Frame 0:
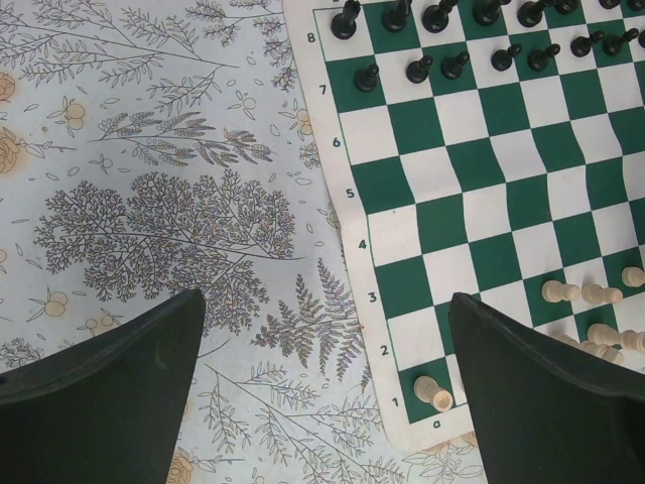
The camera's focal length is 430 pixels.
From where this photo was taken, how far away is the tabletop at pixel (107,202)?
~27.1 cm
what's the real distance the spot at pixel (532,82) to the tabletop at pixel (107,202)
~31.8 cm
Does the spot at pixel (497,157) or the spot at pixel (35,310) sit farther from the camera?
The spot at pixel (497,157)
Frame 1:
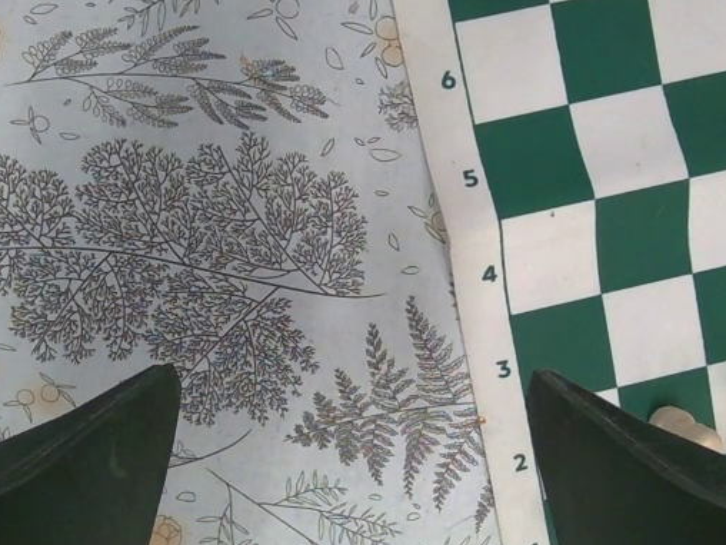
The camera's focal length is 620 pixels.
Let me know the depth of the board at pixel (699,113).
~23.3 cm
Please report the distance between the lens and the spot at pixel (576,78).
~23.1 cm
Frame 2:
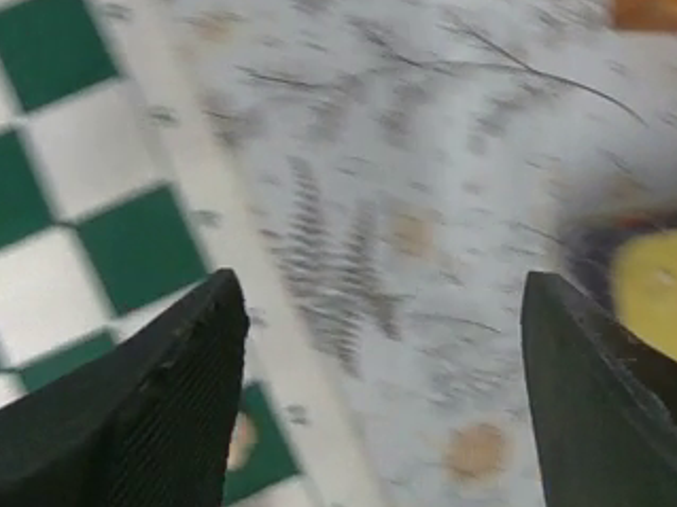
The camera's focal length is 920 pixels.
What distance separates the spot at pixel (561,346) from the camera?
~11.2 cm
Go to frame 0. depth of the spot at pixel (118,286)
~26.9 cm
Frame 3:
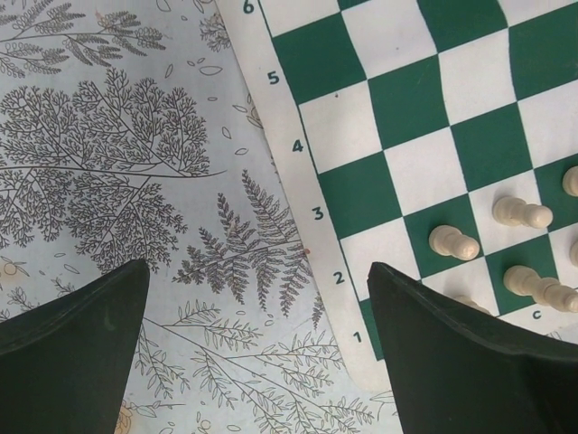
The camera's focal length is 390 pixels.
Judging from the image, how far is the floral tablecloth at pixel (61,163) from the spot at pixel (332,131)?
~14.2 cm
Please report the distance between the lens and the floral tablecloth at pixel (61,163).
~19.5 cm
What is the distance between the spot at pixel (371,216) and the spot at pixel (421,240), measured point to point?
~3.1 cm
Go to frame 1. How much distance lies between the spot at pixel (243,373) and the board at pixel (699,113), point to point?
~19.8 cm
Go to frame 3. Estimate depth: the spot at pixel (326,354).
~22.2 cm
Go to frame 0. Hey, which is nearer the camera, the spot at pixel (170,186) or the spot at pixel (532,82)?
The spot at pixel (170,186)
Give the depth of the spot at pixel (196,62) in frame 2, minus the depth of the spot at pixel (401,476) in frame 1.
7.4 cm
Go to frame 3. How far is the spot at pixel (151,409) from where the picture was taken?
~21.8 cm
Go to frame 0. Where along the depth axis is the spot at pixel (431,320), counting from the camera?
~30.4 cm
